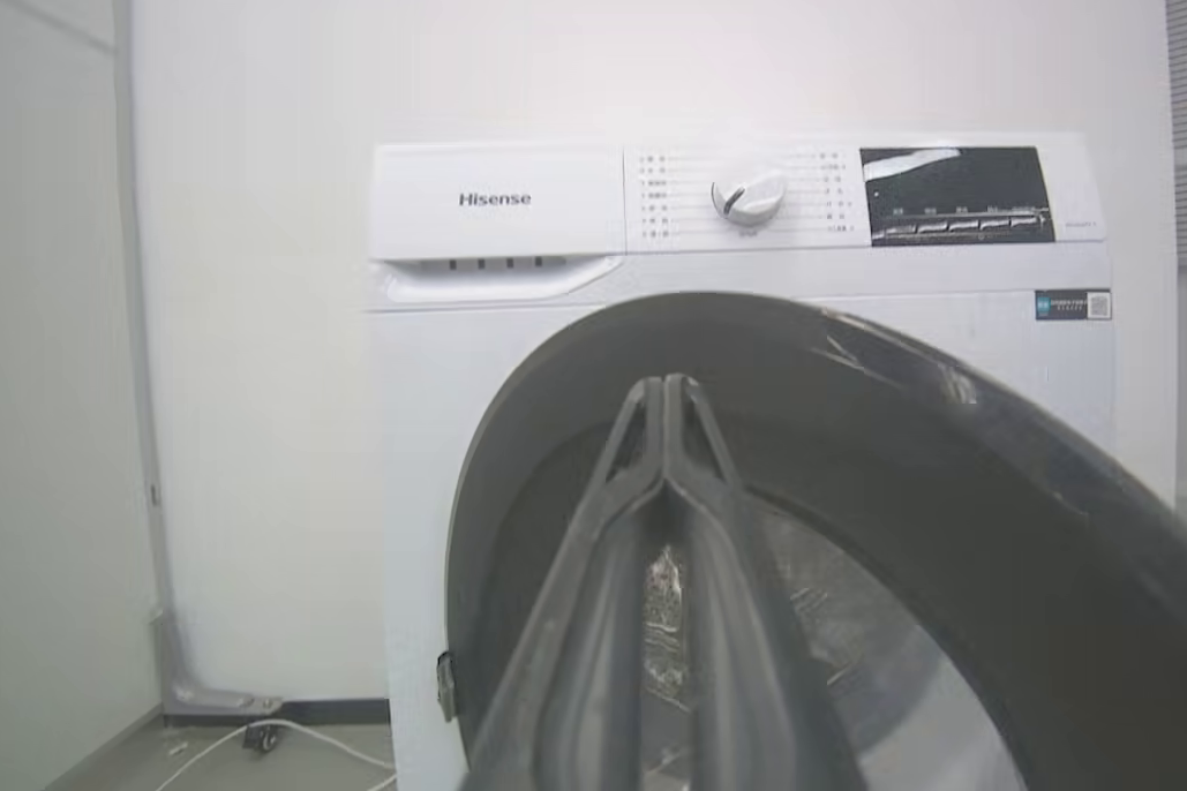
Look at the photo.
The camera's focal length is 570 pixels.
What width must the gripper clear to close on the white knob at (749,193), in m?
0.054m
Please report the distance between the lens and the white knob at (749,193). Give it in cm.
42.7cm
